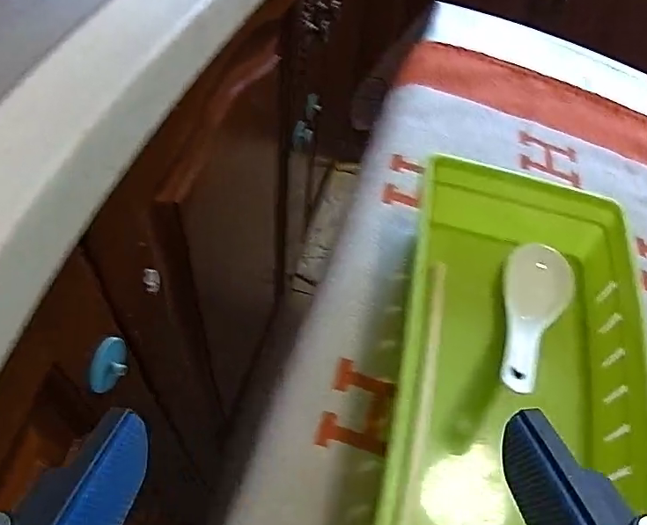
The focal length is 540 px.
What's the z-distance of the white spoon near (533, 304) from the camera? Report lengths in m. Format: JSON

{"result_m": 0.266}

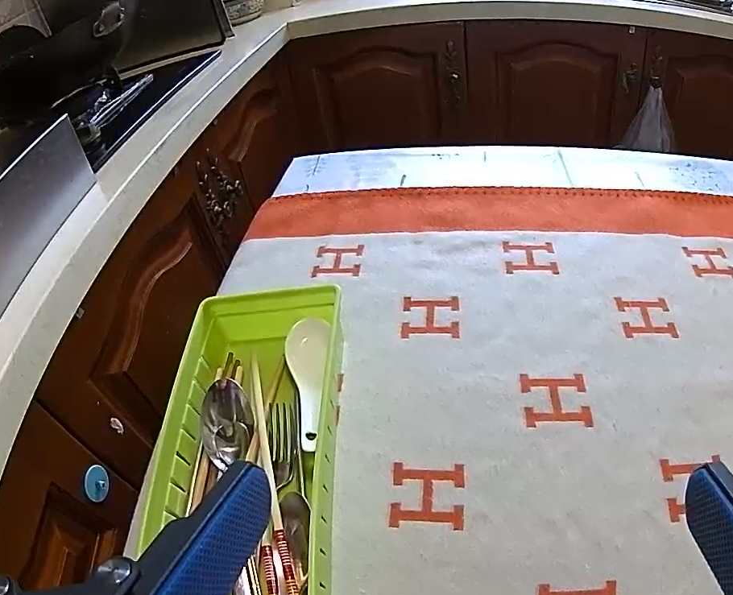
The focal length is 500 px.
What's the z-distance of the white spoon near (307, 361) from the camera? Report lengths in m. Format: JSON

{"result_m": 0.365}

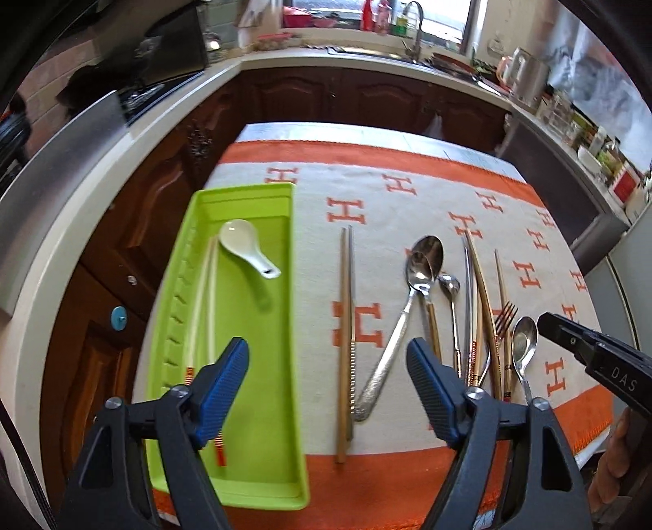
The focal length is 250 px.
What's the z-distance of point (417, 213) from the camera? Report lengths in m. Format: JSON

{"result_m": 0.318}

